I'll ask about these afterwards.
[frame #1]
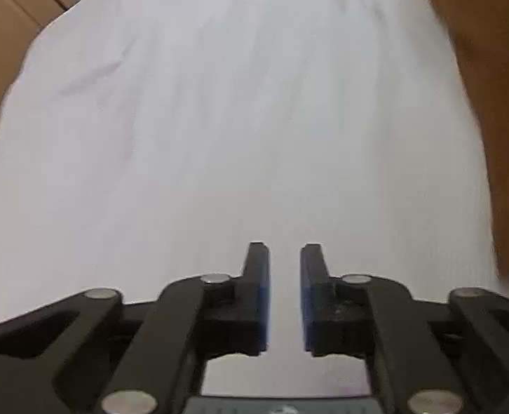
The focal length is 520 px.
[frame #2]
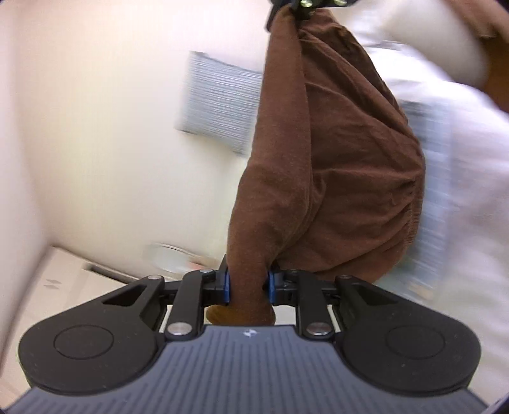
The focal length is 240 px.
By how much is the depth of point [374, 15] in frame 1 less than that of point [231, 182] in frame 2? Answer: 0.882 meters
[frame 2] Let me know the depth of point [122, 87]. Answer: 1.036 meters
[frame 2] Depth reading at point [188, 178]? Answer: 1.382 meters
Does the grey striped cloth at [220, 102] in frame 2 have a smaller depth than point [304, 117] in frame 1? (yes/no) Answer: no
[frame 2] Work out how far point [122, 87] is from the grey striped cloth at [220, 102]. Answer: 0.603 meters
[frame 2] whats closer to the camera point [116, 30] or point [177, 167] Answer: point [116, 30]
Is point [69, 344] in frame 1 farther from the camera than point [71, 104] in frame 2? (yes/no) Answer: no
